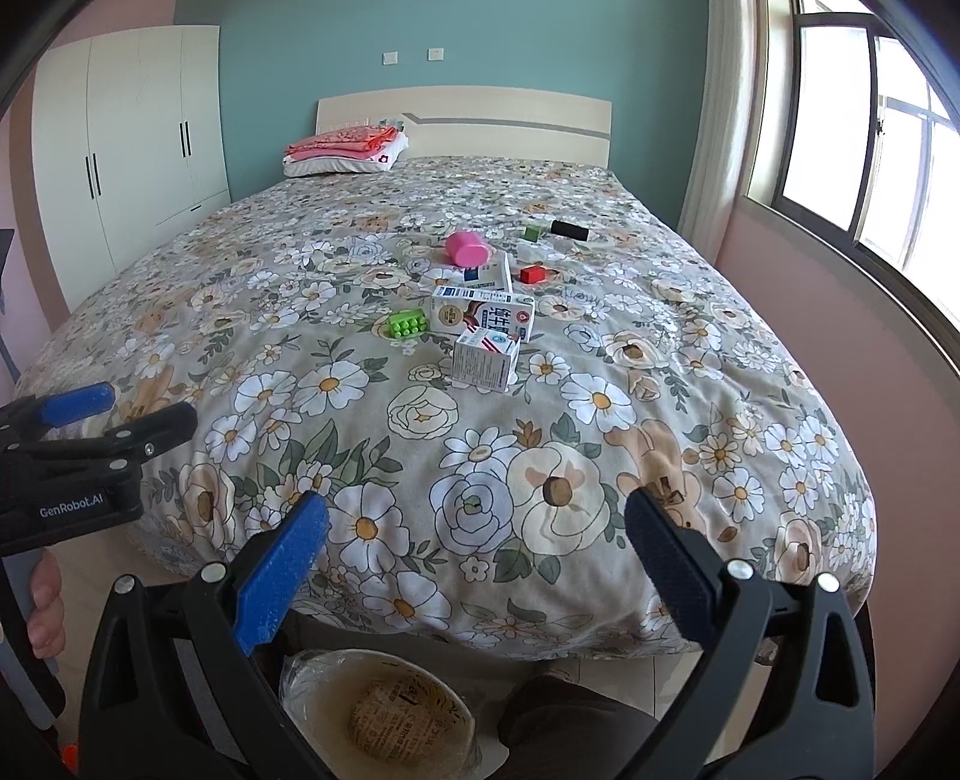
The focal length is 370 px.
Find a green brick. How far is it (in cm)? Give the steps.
Pixel: (408, 324)
Opposite edges: (388, 326), (426, 320)
Size in pixels = √((426 − 388)² + (326 − 320)²) = 38 px
Physical size ≈ 4.6 cm
Depth = focal length × physical size / size in pixels = 370 × 4.6 / 38 = 44.8 cm
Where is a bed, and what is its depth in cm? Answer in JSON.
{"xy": [180, 312], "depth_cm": 49.1}
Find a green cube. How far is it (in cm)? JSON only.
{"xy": [531, 233], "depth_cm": 73.3}
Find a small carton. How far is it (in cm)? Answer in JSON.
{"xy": [485, 360], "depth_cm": 34.6}
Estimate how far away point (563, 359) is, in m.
0.40
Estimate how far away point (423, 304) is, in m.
0.50
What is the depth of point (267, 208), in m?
1.14
